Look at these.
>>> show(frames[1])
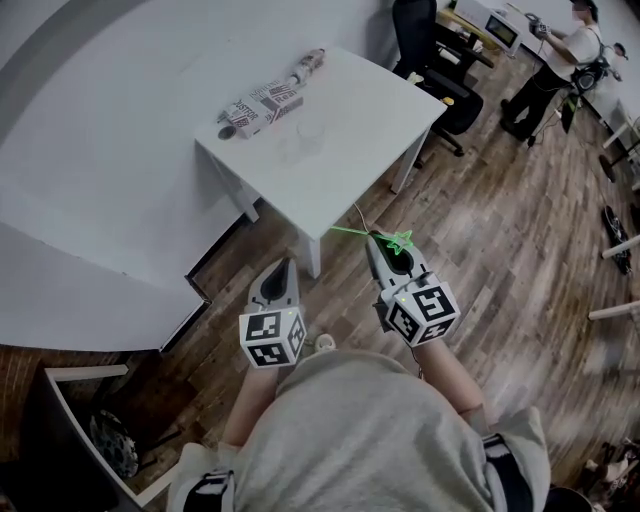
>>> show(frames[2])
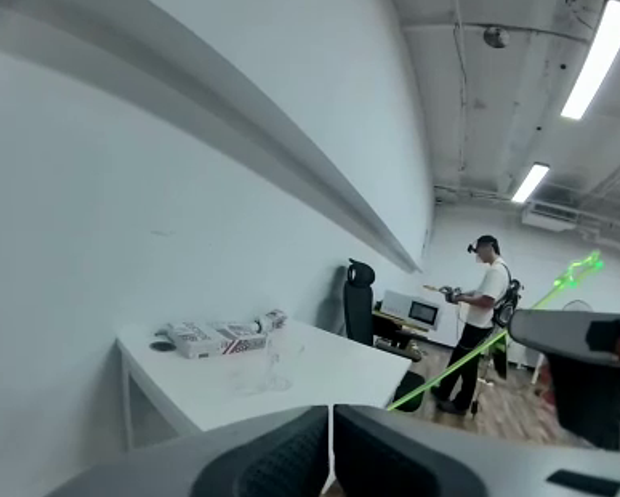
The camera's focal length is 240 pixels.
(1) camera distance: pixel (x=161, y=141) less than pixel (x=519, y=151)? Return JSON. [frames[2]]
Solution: {"result": true}
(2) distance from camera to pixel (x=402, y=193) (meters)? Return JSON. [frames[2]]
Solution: {"result_m": 2.20}
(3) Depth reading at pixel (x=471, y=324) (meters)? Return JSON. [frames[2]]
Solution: {"result_m": 2.02}
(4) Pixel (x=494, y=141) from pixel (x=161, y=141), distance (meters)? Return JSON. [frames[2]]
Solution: {"result_m": 3.99}
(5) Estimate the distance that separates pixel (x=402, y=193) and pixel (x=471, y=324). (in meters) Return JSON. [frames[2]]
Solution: {"result_m": 1.47}
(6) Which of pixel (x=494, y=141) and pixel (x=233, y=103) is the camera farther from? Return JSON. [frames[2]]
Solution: {"result": "pixel (x=494, y=141)"}
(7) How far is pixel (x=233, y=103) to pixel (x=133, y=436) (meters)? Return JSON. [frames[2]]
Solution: {"result_m": 1.07}
